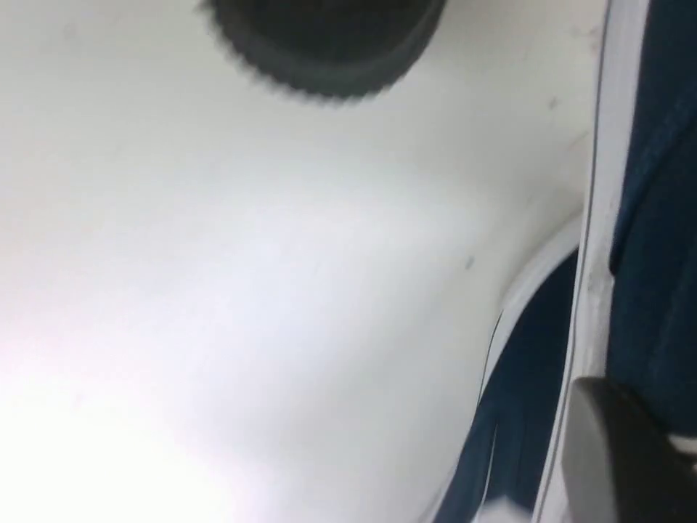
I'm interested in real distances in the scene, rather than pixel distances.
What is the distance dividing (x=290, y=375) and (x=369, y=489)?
0.230ft

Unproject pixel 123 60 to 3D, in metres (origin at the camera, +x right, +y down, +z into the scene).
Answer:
(-0.110, -0.098, 0.329)

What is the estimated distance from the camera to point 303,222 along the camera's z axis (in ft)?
1.085

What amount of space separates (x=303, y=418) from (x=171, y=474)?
0.070m

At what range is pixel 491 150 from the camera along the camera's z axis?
0.333 m

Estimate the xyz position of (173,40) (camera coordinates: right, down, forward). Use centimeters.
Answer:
(-8.6, -10.9, 33.0)

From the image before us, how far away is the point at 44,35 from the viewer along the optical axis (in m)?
0.328

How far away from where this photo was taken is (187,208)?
329 mm

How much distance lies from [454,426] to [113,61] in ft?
0.813

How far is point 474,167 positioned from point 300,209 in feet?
0.297

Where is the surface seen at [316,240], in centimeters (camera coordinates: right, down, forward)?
(-1.6, -1.1, 33.1)

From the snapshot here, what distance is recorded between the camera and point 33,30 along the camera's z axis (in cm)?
32.8

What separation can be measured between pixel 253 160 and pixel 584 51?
17.6 centimetres

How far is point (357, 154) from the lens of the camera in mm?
332

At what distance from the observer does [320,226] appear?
13.03 inches

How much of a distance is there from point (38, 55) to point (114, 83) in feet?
0.126

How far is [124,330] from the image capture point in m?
0.327

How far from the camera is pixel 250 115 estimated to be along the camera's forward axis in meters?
0.331
